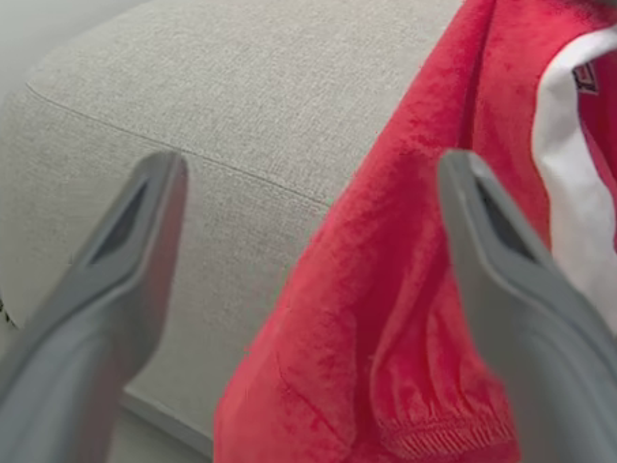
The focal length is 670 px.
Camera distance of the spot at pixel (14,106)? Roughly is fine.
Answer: Maybe 50 cm.
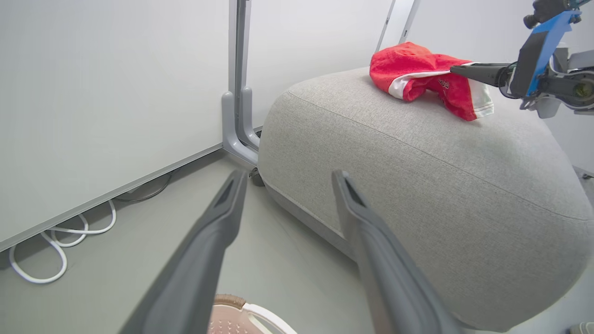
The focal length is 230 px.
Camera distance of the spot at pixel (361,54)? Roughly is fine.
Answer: Maybe 130 cm.
